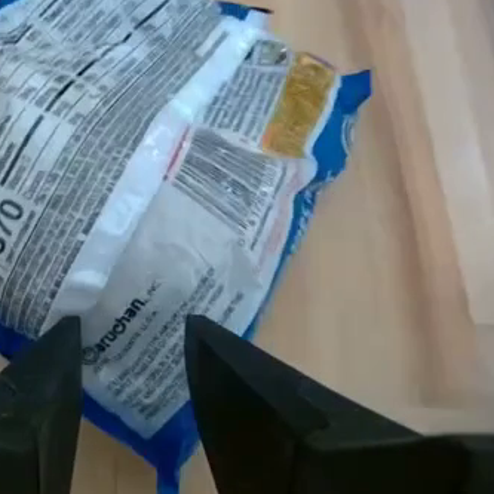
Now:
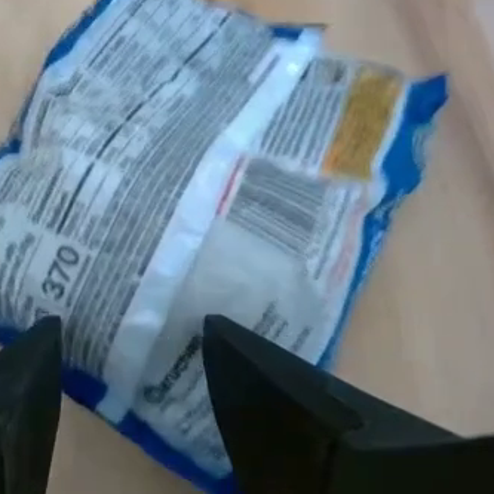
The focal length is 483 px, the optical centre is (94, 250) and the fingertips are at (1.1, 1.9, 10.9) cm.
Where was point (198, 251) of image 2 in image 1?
[143, 214]
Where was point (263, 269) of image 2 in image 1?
[204, 235]
